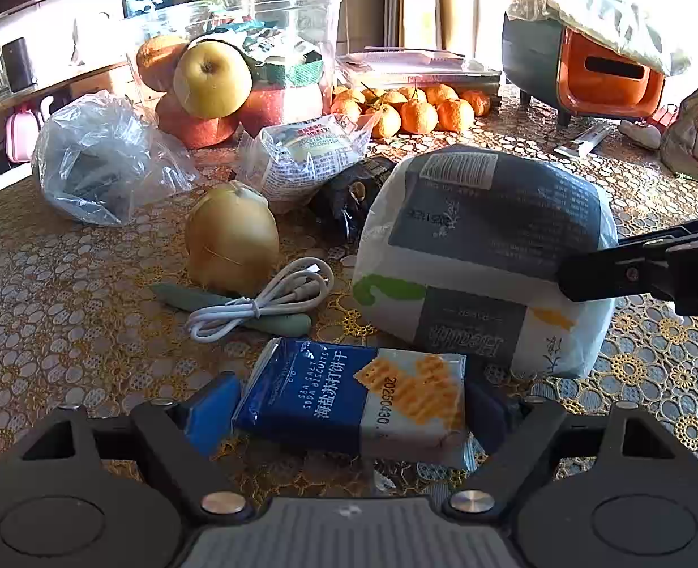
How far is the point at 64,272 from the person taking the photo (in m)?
0.24

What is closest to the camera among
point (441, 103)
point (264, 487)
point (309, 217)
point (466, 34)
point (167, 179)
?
point (264, 487)

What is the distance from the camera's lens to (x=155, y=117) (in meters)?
0.33

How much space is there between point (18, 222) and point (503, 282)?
397 millimetres

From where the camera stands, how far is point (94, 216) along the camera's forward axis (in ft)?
0.87

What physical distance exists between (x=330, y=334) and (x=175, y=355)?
0.244ft

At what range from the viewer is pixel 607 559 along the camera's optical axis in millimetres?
41

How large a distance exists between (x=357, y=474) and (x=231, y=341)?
8.8cm

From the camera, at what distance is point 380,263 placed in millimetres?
175

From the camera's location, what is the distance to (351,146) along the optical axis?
25.5cm

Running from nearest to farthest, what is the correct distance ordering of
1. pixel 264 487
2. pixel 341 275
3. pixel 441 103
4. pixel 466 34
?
pixel 264 487, pixel 341 275, pixel 441 103, pixel 466 34

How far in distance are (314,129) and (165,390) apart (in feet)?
0.57

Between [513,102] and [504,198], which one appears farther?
[513,102]

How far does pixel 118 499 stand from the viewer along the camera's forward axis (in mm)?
56

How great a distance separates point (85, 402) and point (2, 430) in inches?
2.10

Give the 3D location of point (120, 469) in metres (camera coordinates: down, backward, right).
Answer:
(0.073, -0.137, -0.089)

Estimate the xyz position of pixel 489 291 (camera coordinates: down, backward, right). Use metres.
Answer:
(0.003, -0.158, 0.054)

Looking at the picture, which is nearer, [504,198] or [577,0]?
[504,198]

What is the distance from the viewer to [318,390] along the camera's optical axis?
0.14 m

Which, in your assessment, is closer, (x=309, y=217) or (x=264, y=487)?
(x=264, y=487)

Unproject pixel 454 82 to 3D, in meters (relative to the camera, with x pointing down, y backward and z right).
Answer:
(-0.220, -0.418, 0.116)

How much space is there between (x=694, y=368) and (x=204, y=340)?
242 millimetres

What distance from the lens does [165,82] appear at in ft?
1.08
